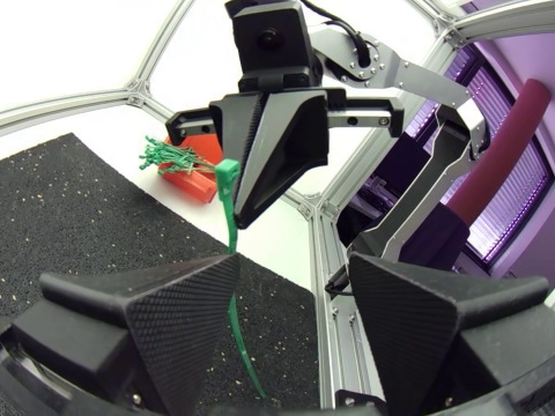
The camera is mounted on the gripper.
Please tell me the depth of the spot at pixel (320, 123) as seen from the camera.
[a] 14.0cm
[b] 29.7cm
Answer:
[a]
Can you tell how far the spot at pixel (285, 105) is from the camera?
[a] 12.8cm
[b] 51.4cm
[c] 25.7cm
Answer:
[a]
Next: the spot at pixel (296, 316) or the spot at pixel (198, 314), which is closer to the camera?
[a] the spot at pixel (296, 316)
[b] the spot at pixel (198, 314)
Answer:
[b]
the camera and the spot at pixel (495, 201) less than 600cm apart?
[a] Yes
[b] No
Answer:
[a]
Please identify which of the spot at pixel (167, 227) and the spot at pixel (333, 251) is nearest the camera.
[a] the spot at pixel (333, 251)
[b] the spot at pixel (167, 227)
Answer:
[b]
Length of the straight line joining the spot at pixel (167, 227) and the spot at pixel (333, 251)?
[a] 40.3cm
[b] 78.0cm
Answer:
[a]
